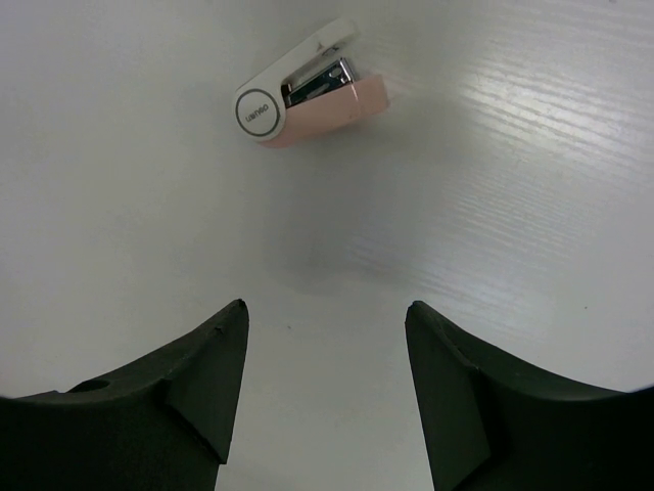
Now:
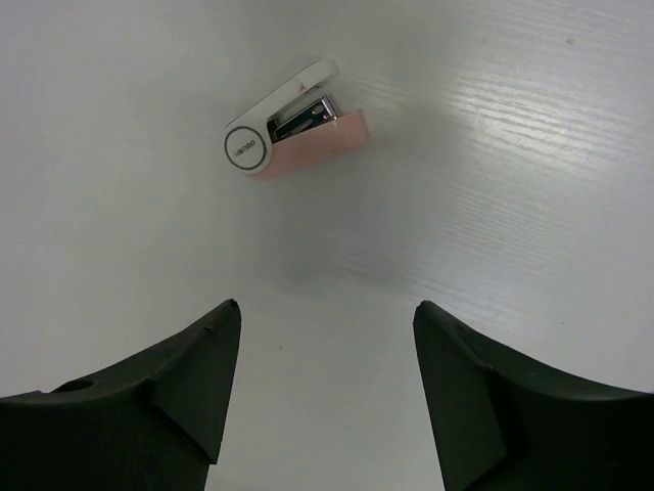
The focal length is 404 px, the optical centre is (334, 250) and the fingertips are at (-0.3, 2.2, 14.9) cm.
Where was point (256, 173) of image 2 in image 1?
[268, 140]
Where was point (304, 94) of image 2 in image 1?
[321, 55]
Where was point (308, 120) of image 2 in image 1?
[324, 84]
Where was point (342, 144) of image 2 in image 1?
[360, 111]
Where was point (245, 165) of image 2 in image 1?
[257, 131]
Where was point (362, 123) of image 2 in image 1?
[381, 88]
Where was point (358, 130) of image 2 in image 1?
[377, 96]
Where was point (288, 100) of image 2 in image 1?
[304, 61]
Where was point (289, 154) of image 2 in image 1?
[304, 120]
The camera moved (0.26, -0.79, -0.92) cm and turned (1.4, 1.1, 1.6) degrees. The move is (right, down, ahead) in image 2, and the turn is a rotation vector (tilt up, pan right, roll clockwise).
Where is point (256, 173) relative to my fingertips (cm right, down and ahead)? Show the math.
Same point in image 1: (268, 140)
Lens distortion: small
Corrected for the turn = (268, 140) rotated by (-1.4, -1.1, -1.6) degrees = (258, 152)
Parallax in y = 152 - 173 = -21 px
Pixels from centre = 152 - 250 = -98 px
Depth = (focal length · move down - pixels from centre · move ahead) / parallax = (404 · (-0.79) - (-98) · (-0.92)) / (-21) = (-319.16 - 90.16) / (-21) = -409.32 / (-21) = 19.5 cm
Right of the camera = (x - centre x) · depth / focal length = (256 - 334) · 19.5 / 404 = -3.8 cm
Down from the camera = (y - centre y) · depth / focal length = (173 - 250) · 19.5 / 404 = -3.7 cm
Offset = (right, down, depth) - fingertips = (-3.8, -3.7, 19.5) - (-0.3, 2.2, 14.9) = (-3.5, -5.9, 4.6) cm
Between the fingers? no
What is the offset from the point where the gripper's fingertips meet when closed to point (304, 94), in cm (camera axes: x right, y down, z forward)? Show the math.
Same point in image 1: (321, 55)
Lens distortion: small
Corrected for the turn = (321, 55) rotated by (-1.4, -1.1, -1.6) degrees = (308, 67)
Parallax in y = 67 - 94 = -27 px
Pixels from centre = 67 - 250 = -183 px
Depth = (focal length · move down - pixels from centre · move ahead) / parallax = (404 · (-0.79) - (-183) · (-0.92)) / (-27) = (-319.16 - 168.36) / (-27) = -487.52 / (-27) = 18.1 cm
Right of the camera = (x - centre x) · depth / focal length = (304 - 334) · 18.1 / 404 = -1.3 cm
Down from the camera = (y - centre y) · depth / focal length = (94 - 250) · 18.1 / 404 = -7.0 cm
Offset = (right, down, depth) - fingertips = (-1.3, -7.0, 18.1) - (-0.3, 2.2, 14.9) = (-1.0, -9.2, 3.2) cm
Between the fingers? no
